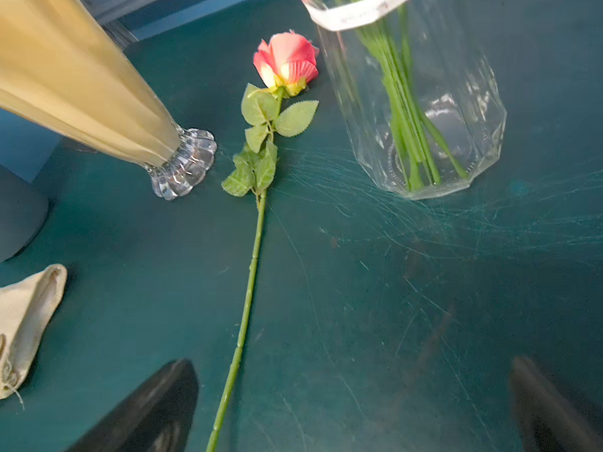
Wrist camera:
### How much more must the gripper move forward for its fingers to be level with the green stem at pixel column 260, row 197? Reply in plain English.
Still 23.0 cm.

### Does the end effector need a leftward or rightward shift to align with the pink rose at pixel column 283, row 59? Reply in plain English.
Looks like left.

### Distance of the pink rose at pixel column 283, row 59 from the lens? Reply in plain English.
Somewhere near 36.7 cm.

### gap between jaw tips and the amber fluted vase at pixel column 4, row 40? Reply in plain English.
About 32.9 cm from the amber fluted vase at pixel column 4, row 40.

### Could you tell me how far to the left or right the green stem at pixel column 260, row 197 is from the fingers? Reply in plain English.
About 8.6 cm left.

### camera view, up or down, to get the fingers pointed at the pink rose at pixel column 283, row 59
Reply in plain English.
It's up.

